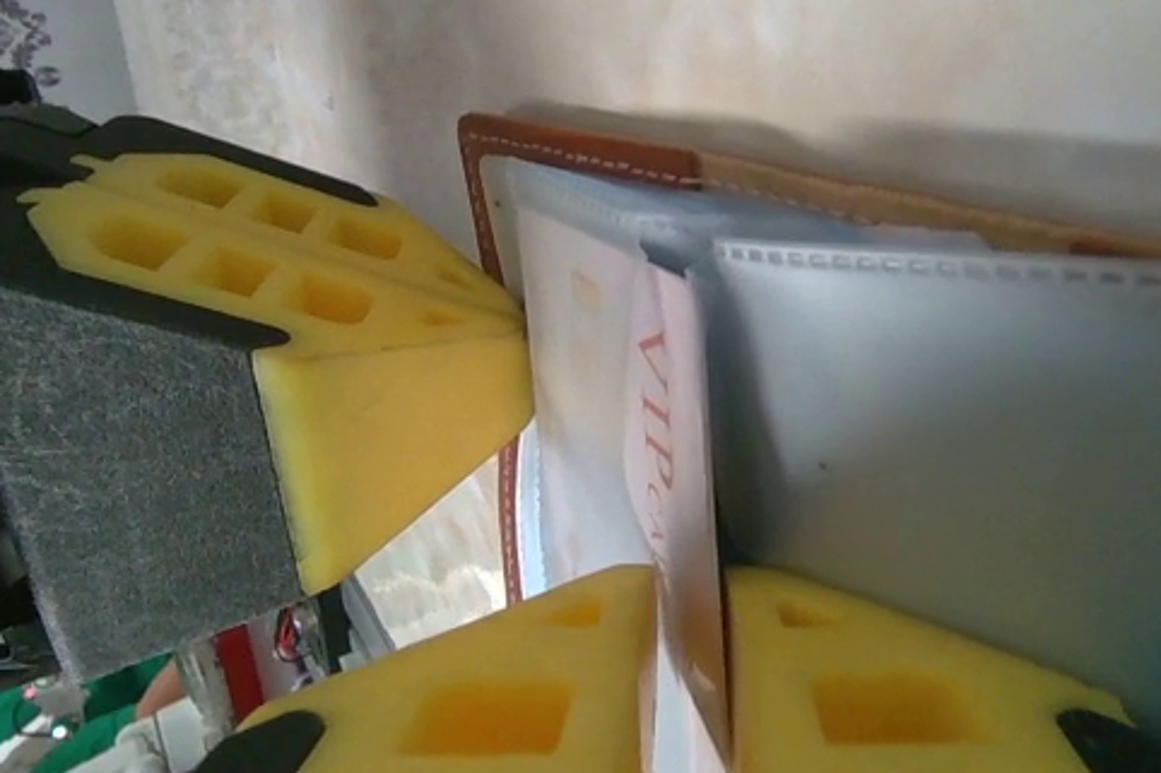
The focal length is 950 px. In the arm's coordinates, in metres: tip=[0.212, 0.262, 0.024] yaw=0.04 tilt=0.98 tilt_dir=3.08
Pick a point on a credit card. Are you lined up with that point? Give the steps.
Credit card: pixel (668, 391)
Where the gripper would land, going straight down: (693, 611)
Offset right in the picture ~ -0.006 m
Offset up in the picture ~ 0.021 m
Picture right, in the arm's axes = (cos(yaw), sin(yaw)) = (cos(0.04), sin(0.04)) = (0.999, 0.040)
Picture up, in the arm's axes = (-sin(yaw), cos(yaw)) = (-0.040, 0.999)
Move = offset right * picture right + offset up * picture up = -0.006 * (0.999, 0.040) + 0.021 * (-0.040, 0.999) = (-0.007, 0.021) m
Target = tip + move = (0.212, 0.262) + (-0.007, 0.021) = (0.205, 0.283) m
Length of the move = sqrt((-0.007)**2 + 0.021**2) = 0.022 m
Lined up (within 0.02 m)? 0.022 >= 0.02, so no
